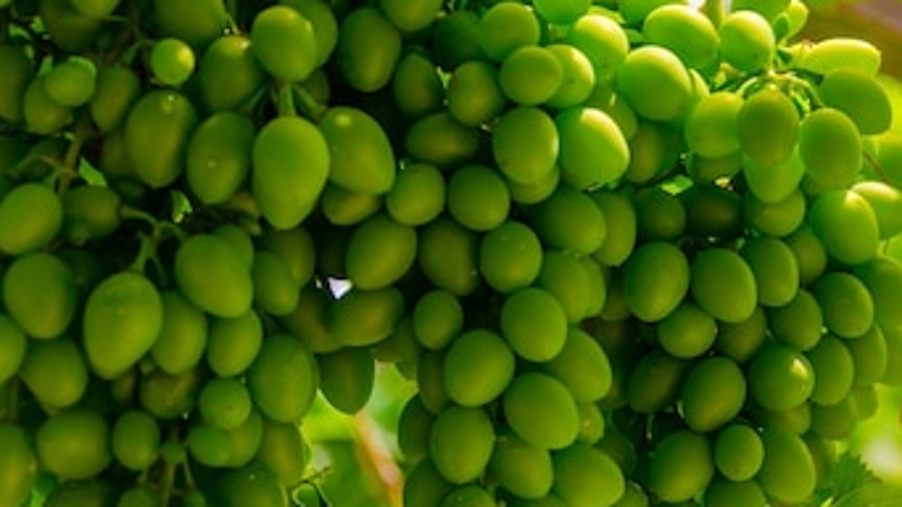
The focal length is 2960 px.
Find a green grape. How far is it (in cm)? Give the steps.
Pixel: (288, 170)
Edge pixels: (283, 228), (294, 117)
Size in pixels = √((294 - 283)² + (228 - 117)²) = 112 px
True size ≈ 1.7 cm
Distance = focal length · true size / size in pixels = 2960 · 1.7 / 112 = 44.9 cm
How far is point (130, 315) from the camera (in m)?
0.45
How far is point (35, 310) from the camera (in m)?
0.45
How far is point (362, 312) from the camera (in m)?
0.49
